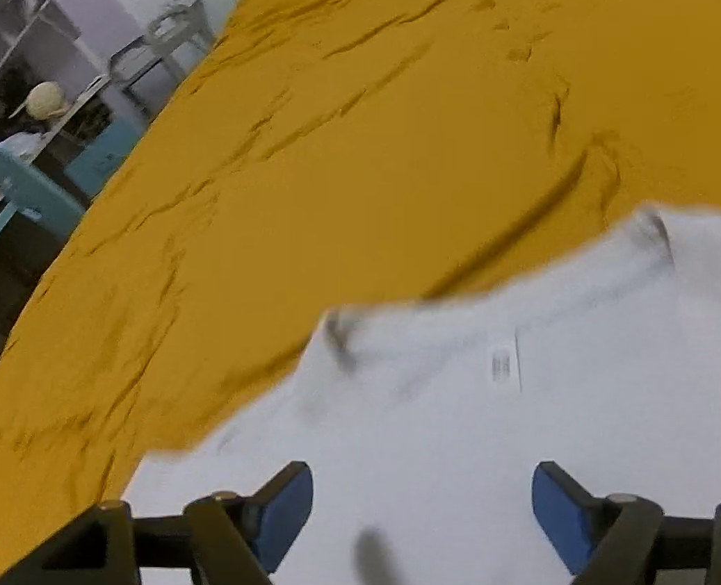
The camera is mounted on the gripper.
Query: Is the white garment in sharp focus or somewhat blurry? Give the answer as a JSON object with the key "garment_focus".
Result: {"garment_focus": "somewhat blurry"}
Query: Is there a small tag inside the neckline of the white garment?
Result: Yes, there is a small tag.
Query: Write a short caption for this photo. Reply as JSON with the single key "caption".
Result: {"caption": "A robot gripper above a white shirt laid on a wrinkled mustard-yellow cloth"}
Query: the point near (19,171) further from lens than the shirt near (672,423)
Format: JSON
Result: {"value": true}
